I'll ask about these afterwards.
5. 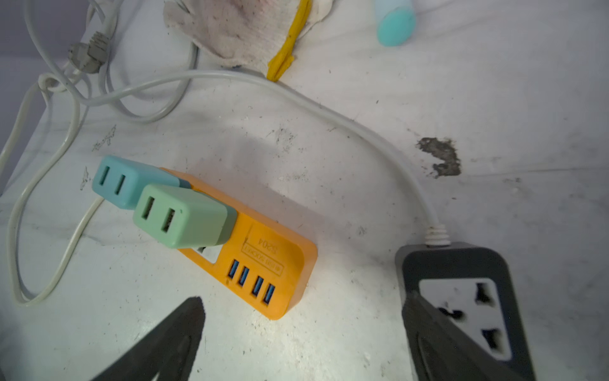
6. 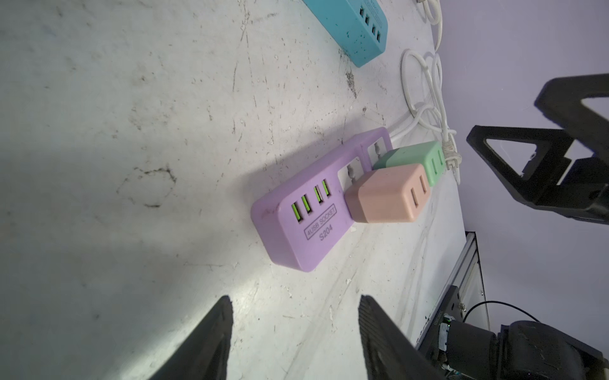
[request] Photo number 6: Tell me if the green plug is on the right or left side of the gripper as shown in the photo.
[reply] right
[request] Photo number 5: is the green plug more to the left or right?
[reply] left
